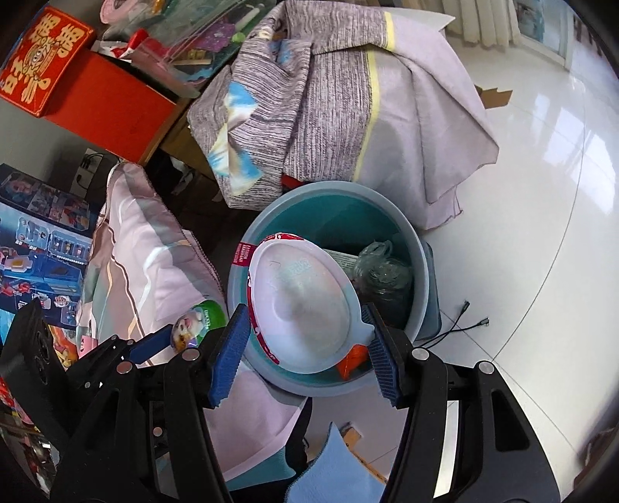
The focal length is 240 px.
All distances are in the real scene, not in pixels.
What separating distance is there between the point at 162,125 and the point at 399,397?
690mm

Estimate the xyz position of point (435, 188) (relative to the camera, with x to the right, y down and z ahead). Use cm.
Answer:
(25.6, -12.0, 40.9)

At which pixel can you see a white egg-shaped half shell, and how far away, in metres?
(306, 302), 0.125 metres

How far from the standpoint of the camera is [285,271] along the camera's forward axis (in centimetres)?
12.9

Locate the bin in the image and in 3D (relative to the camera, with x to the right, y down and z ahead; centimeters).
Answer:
(310, 217), at (0.5, -4.3, 31.3)

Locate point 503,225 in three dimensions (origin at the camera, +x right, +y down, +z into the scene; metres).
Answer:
(0.538, -0.064, 0.478)

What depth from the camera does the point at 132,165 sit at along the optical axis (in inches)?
16.69

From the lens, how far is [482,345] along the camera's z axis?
441 millimetres

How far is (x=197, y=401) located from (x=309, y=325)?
0.075 m

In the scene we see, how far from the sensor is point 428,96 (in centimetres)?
25.5

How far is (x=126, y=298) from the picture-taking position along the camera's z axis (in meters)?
0.346

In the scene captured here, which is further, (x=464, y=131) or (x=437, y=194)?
(x=437, y=194)

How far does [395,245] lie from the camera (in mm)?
261

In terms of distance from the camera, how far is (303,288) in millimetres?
127

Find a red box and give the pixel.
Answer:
(77, 97)

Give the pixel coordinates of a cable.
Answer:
(464,310)

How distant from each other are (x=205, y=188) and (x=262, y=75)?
1.553ft

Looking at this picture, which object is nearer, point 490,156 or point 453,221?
point 490,156

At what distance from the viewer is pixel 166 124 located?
461 millimetres

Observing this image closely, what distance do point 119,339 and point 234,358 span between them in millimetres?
172

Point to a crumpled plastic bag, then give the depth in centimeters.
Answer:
(381, 271), 28.0 centimeters

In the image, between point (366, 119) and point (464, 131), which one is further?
point (464, 131)
